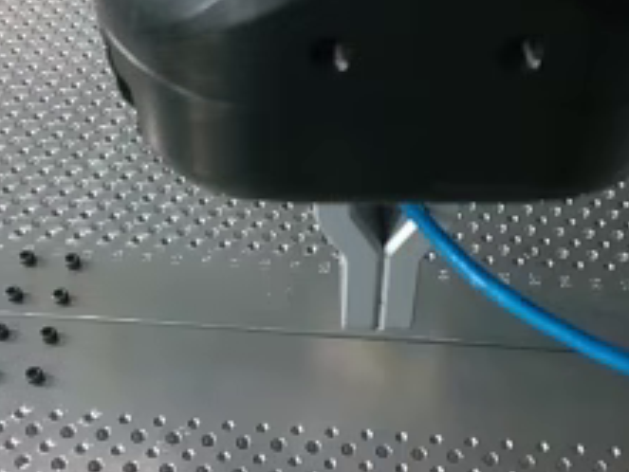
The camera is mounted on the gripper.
camera-to-spot at pixel (x=86, y=265) distance ... 0.573 m
sensor-to-spot at pixel (x=527, y=422) distance ... 0.500 m
the spot at pixel (x=485, y=456) distance from lens ... 0.486 m
the spot at pixel (x=21, y=152)–the spot at pixel (x=86, y=265) distance ... 0.130 m
the spot at pixel (x=21, y=152) range from camera ... 0.648 m
how much farther the spot at pixel (x=55, y=191) is than the spot at pixel (x=27, y=356) ... 0.095 m
sensor-to-spot at pixel (x=7, y=32) distance ... 0.746 m
